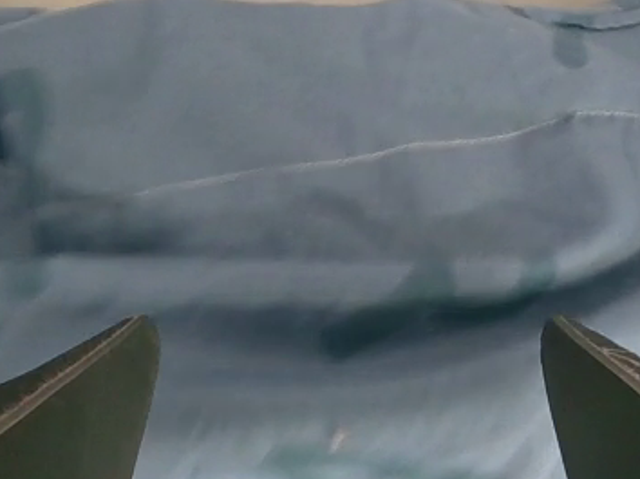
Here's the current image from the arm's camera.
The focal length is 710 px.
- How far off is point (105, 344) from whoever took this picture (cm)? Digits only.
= 12.6
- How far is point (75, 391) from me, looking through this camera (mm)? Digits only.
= 109
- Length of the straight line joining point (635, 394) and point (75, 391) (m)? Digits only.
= 0.083
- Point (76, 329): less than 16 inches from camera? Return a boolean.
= true
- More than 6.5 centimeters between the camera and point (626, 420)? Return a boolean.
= true
